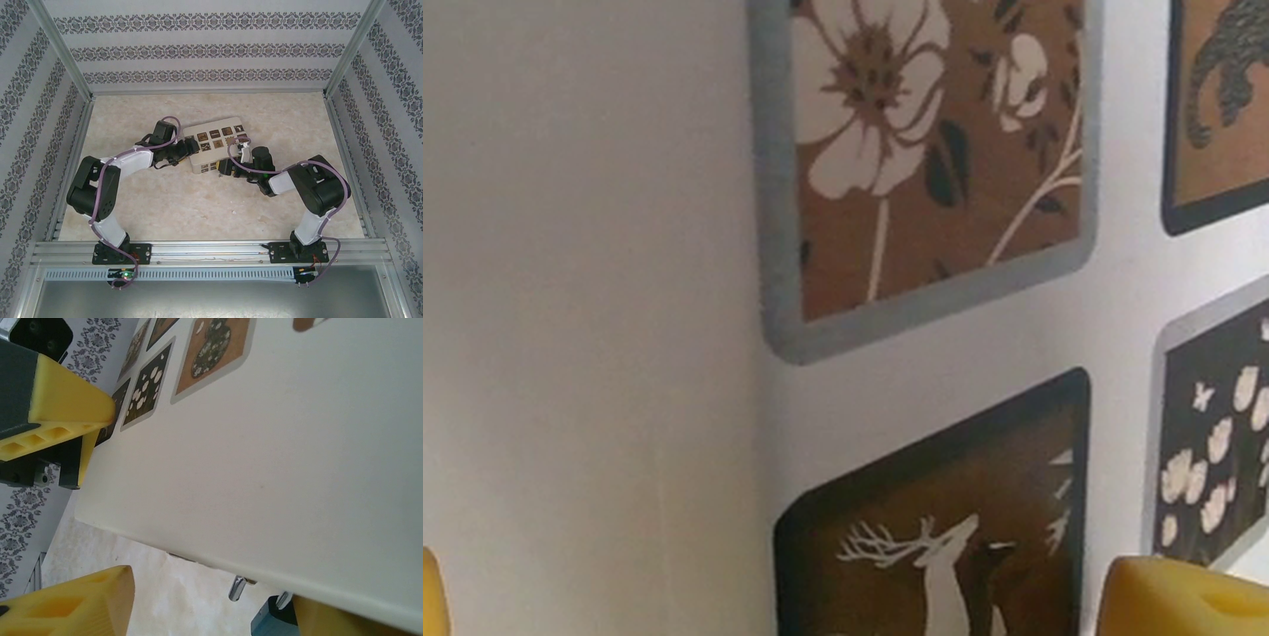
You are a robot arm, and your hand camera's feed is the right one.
I want to know how far the point at (1021, 344) is from the box at (567, 159). [inches] 1.6
Camera-to-box at (567, 159) range, in inches? 2.8
nearer the camera? the point at (833, 407) or the point at (1168, 212) point at (833, 407)
Which object has the greater depth, the point at (435, 223) or the point at (1265, 346)? point at (1265, 346)
